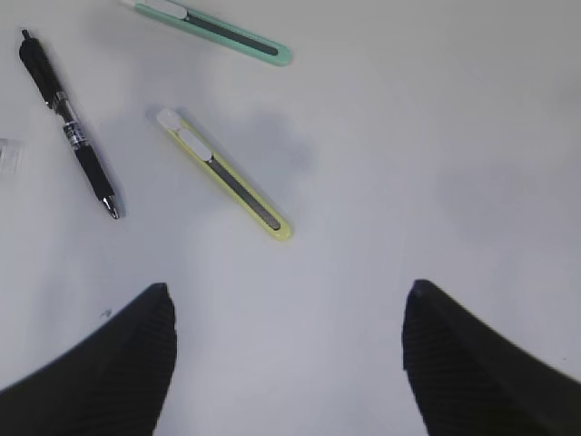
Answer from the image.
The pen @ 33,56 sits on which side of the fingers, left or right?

left

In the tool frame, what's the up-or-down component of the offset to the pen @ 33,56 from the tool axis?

35 millimeters up in the wrist view.

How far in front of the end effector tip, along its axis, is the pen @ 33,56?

228 millimeters or so.

